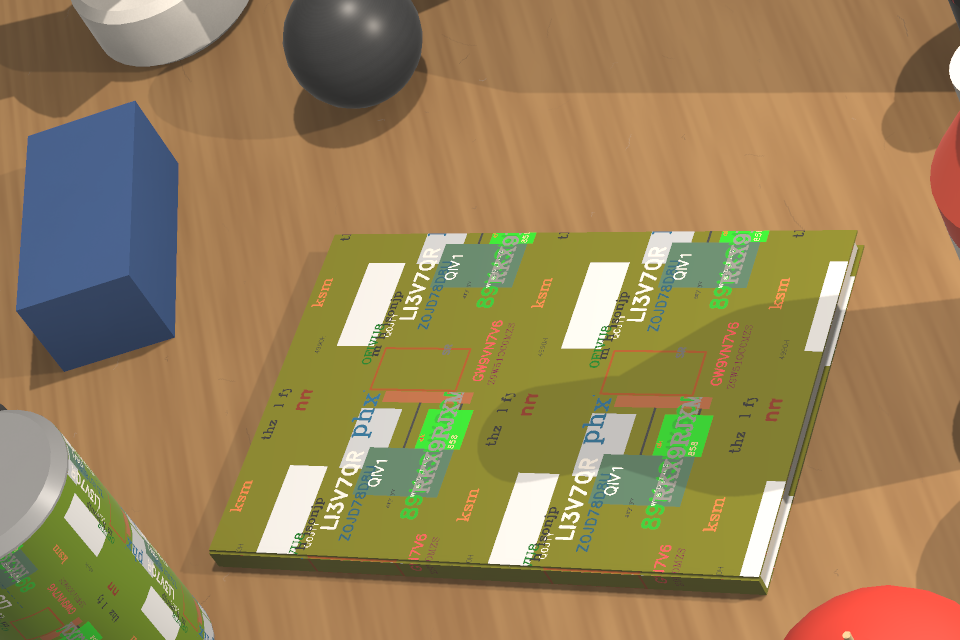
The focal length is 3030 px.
From this vantage point, how far off is pixel 899,214? (in cm) Return JSON.
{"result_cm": 109.8}
From this vantage point, how far off is the ball located at 352,48? (in cm) Return JSON.
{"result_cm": 120.1}
From this vantage point, how far off is the block located at 99,237? (in cm) Return JSON.
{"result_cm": 119.4}
From this vantage point, how far off is the book located at 546,408? (in cm) Return JSON.
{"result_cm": 109.1}
From this vantage point, how far off is pixel 599,143? (in cm) Return JSON.
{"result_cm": 117.9}
From this vantage point, how far off is pixel 799,600? (in cm) Return JSON.
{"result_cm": 100.9}
Work out how far pixel 549,582 is from the camera's viewpoint. (in cm) Return JSON.
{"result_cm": 105.2}
